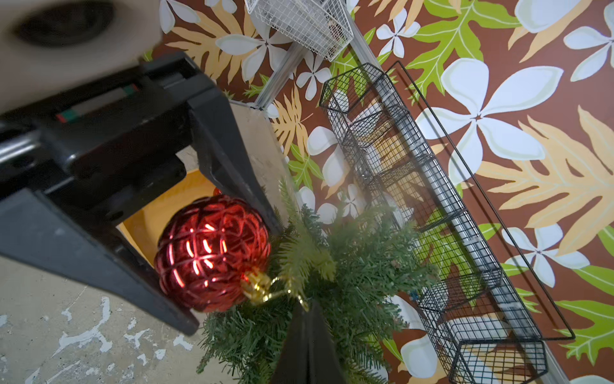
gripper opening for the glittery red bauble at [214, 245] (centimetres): 4.1
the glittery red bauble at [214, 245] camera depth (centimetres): 9.5
